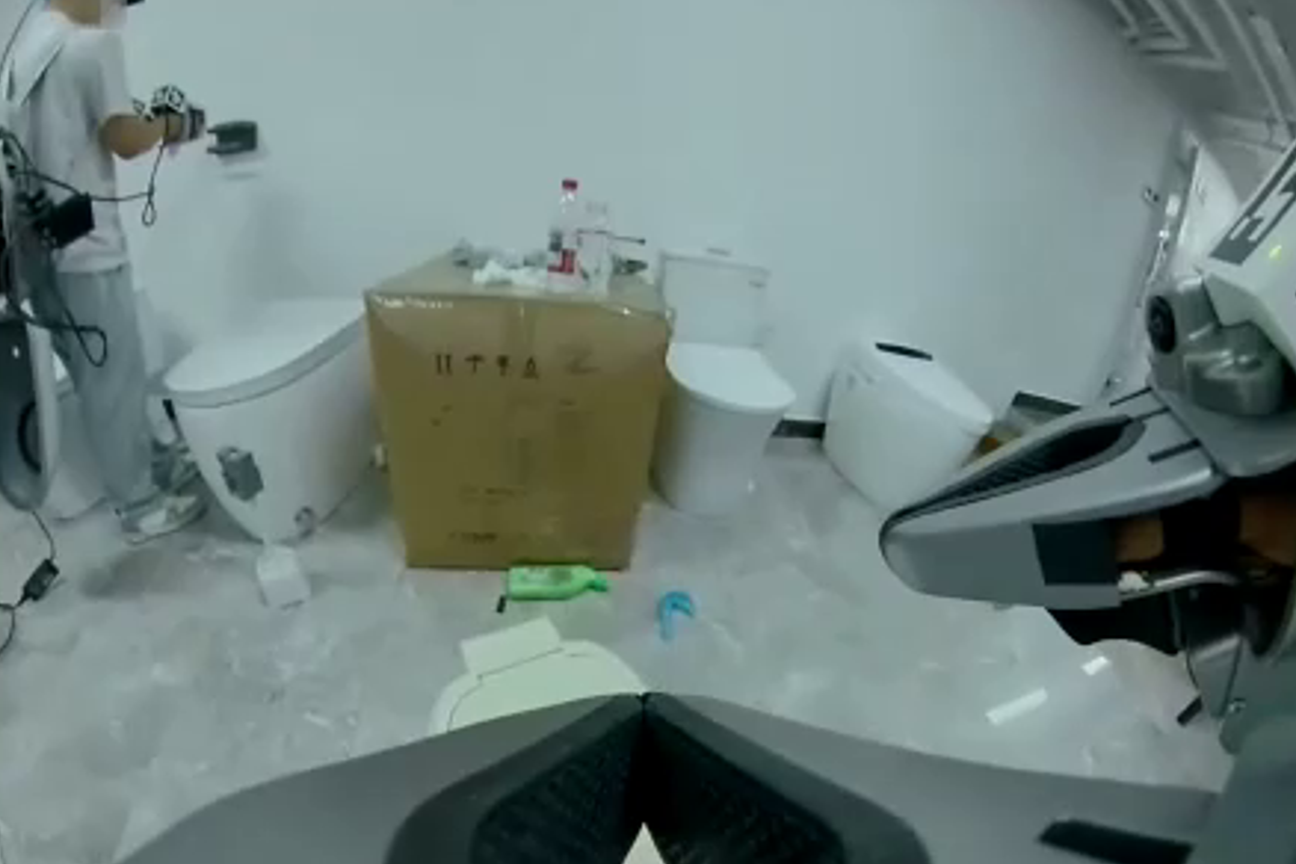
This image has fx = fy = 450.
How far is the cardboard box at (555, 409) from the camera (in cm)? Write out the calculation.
Physical size ~ 57.1 cm
Edge pixels: (374, 409), (661, 409)
Apparent size = 661 - 374 = 287 px
Depth = focal length * physical size / apparent size = 450 * 57.1 / 287 = 89.5 cm
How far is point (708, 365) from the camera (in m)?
1.315
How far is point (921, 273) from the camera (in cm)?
164.5
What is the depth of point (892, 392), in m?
1.465
